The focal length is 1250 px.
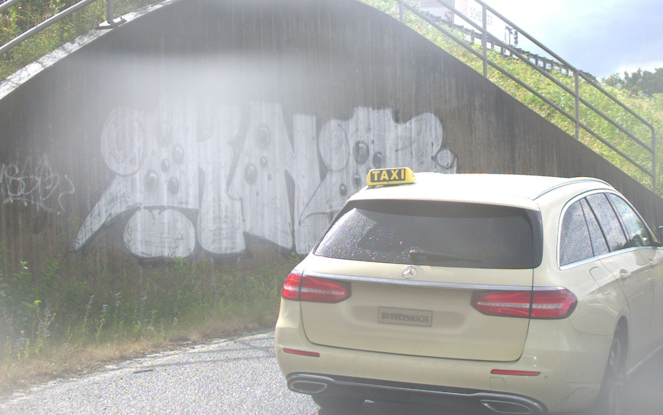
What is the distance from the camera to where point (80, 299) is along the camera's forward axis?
11.3 metres

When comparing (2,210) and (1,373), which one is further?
(2,210)

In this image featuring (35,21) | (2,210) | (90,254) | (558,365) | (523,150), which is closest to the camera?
(558,365)

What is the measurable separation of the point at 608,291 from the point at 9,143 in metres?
6.64

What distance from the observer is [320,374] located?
656cm

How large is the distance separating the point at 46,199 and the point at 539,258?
6.87 meters

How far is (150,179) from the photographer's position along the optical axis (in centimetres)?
1326

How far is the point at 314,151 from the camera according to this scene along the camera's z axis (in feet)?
51.2

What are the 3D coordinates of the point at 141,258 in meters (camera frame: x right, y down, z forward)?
(-1.94, 0.52, 12.72)

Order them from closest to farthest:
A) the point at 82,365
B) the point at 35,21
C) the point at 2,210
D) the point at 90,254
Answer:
the point at 82,365 < the point at 2,210 < the point at 90,254 < the point at 35,21

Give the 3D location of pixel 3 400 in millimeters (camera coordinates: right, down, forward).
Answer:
(-2129, 1241, 8112)

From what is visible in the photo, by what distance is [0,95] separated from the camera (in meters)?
11.9

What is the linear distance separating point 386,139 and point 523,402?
1071 centimetres

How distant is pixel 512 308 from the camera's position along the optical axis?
6.19 meters

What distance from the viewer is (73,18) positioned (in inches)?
498

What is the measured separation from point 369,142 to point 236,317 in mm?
5032

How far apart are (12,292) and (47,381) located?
2821mm

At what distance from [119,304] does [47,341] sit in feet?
4.01

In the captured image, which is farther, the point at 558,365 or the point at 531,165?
the point at 531,165

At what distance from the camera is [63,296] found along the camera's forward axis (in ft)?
37.8

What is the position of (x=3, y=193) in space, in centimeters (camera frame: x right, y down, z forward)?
(-301, -13, 1147)

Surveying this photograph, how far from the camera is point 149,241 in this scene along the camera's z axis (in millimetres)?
13252

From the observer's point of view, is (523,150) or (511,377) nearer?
(511,377)
